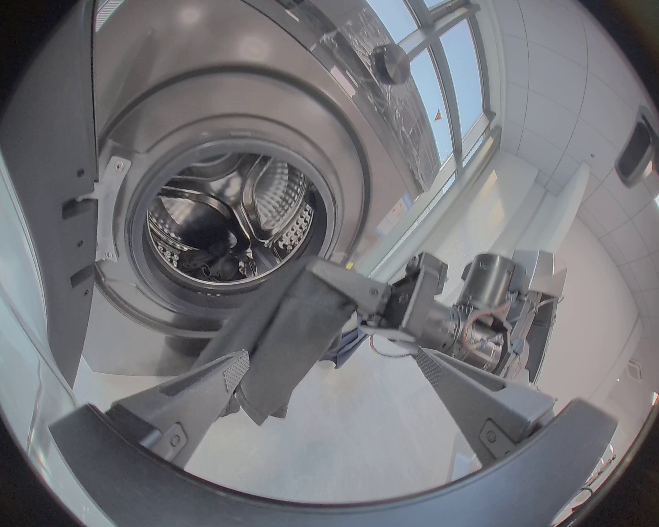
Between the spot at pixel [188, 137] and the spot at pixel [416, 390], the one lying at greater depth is the spot at pixel [416, 390].
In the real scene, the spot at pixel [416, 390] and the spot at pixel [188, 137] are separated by 60 inches, point to point.
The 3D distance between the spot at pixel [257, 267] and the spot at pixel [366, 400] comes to 31 inches.
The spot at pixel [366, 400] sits 28 inches from the camera.
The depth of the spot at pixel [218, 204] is 17 inches.
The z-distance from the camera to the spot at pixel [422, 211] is 76 inches.
